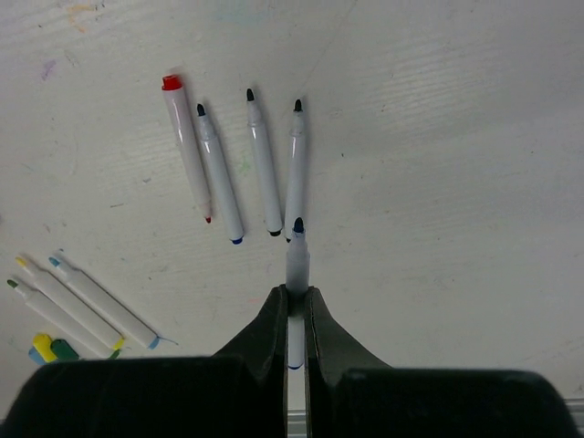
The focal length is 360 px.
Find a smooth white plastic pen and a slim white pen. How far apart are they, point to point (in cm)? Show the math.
Smooth white plastic pen: at (260, 145), depth ≈ 18.9 cm
Slim white pen: at (173, 90), depth ≈ 17.3 cm
Gap in the image plane ≈ 4.6 cm
Depth gap = 18.9 - 17.3 = 1.6 cm
Distance = √(gap in the image plane² + depth gap²) = √(4.6² + 1.6²) = 4.9 cm
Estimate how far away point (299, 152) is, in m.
0.19
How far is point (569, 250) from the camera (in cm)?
21.2
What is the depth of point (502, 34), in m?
0.15
